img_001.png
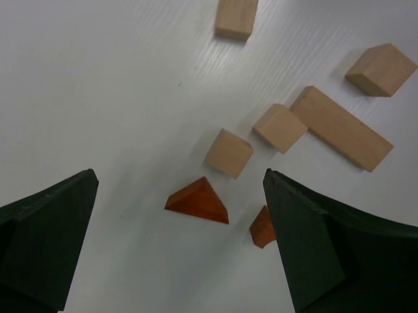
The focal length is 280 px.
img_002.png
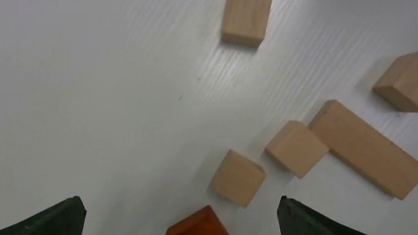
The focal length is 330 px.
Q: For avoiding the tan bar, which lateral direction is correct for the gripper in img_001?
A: Left
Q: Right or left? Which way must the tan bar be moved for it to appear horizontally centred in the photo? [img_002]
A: Left
